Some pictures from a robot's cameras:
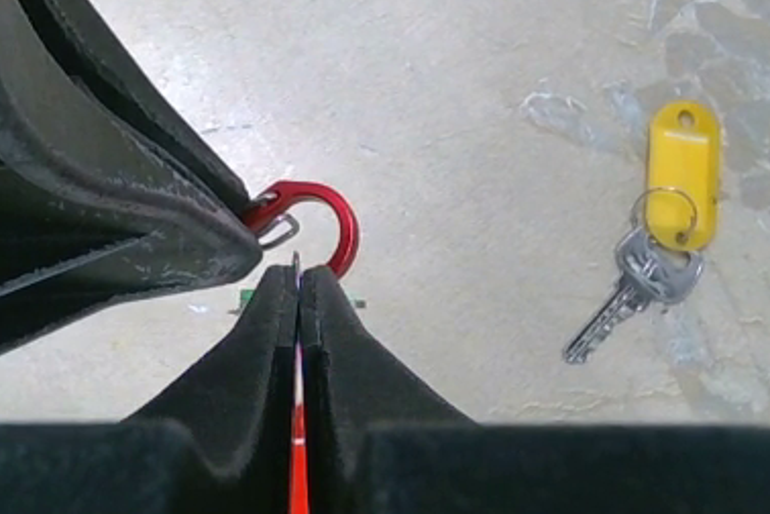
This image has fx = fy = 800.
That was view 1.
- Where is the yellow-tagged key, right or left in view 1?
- right
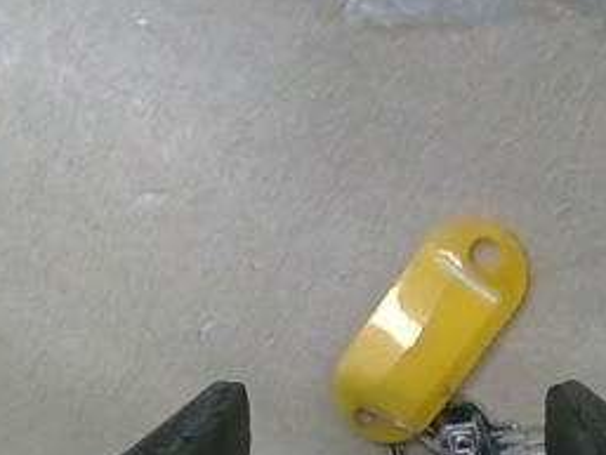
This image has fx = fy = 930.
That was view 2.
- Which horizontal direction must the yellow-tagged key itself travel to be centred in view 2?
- left
